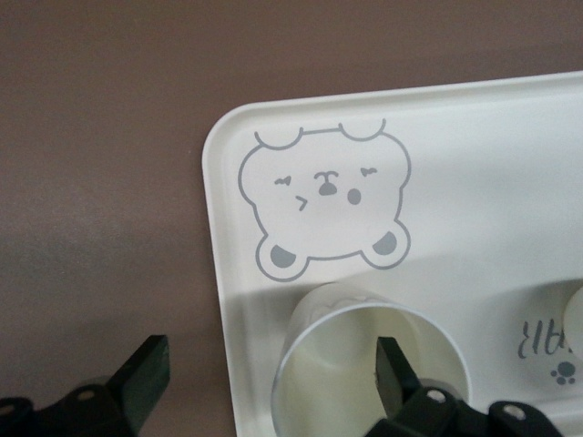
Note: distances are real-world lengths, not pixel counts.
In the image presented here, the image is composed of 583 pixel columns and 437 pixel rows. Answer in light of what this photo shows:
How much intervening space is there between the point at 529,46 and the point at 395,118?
0.096 meters

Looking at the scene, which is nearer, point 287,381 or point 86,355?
point 287,381

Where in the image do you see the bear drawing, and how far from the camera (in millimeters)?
[323,205], 212 millimeters

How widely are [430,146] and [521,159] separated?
0.192 ft

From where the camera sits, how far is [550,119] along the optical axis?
0.217m

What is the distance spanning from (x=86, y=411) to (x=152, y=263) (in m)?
0.118

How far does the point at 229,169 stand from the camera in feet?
0.682

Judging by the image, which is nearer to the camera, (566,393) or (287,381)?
(287,381)

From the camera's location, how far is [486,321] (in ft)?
0.720

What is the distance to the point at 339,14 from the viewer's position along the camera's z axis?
0.211 meters

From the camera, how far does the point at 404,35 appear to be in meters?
0.213

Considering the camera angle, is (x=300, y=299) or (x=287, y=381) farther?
(x=300, y=299)

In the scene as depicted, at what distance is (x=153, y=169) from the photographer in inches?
8.26

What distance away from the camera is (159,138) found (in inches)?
8.24

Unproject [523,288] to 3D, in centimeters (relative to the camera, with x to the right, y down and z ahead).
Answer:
(14.4, 4.1, 22.0)

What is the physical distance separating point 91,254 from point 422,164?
0.678 ft

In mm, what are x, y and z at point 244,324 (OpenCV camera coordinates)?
(-30, 61, 212)

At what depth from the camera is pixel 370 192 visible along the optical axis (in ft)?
0.700
